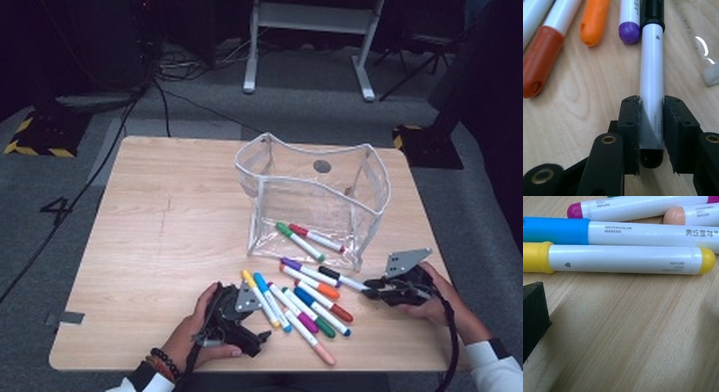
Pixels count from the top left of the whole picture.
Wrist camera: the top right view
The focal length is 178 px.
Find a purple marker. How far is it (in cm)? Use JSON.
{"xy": [629, 30], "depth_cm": 12.4}
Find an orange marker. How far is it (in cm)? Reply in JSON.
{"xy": [595, 21], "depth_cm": 12.3}
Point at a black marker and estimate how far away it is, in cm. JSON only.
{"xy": [651, 82], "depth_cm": 9.3}
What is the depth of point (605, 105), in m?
0.118
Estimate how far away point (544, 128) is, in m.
0.113
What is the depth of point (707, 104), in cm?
12.0
